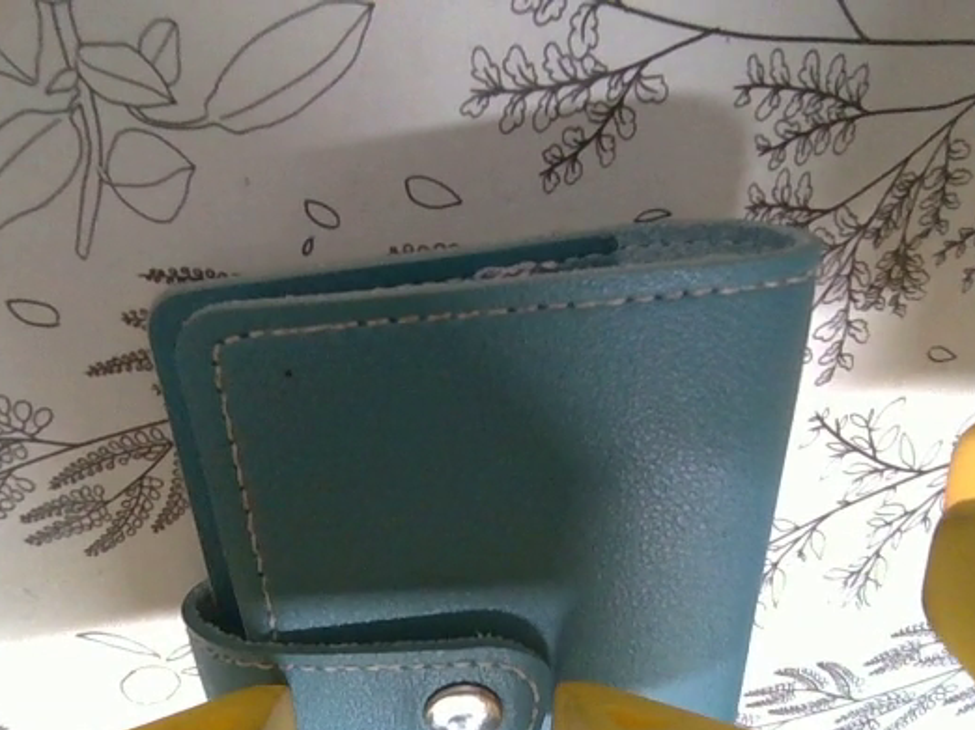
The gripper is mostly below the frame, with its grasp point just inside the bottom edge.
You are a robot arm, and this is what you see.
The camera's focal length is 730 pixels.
What is the current distance between the fingertips and the metal stud? Use a full sentence. Answer: The metal stud sits 0.2 in from the gripper's fingertips.
Is the wallet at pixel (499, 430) less than 0.9 in away from the gripper tips or not? Return a boolean. Answer: false
Which way and how far, horizontally and vertically, to line the fingers up with the strap? Use a full sentence. Answer: To face the strap head-on, the hand should translate 0.3 in to the left and 0.4 in up.
